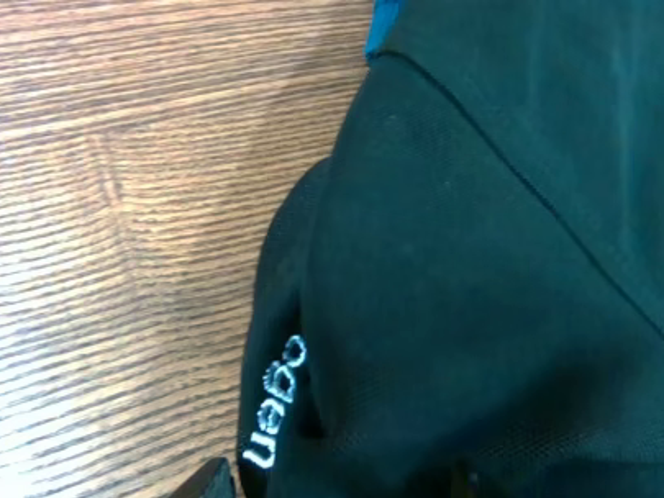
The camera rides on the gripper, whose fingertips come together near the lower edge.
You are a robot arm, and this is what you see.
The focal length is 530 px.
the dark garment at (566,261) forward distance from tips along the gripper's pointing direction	4cm.
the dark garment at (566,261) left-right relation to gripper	Right.
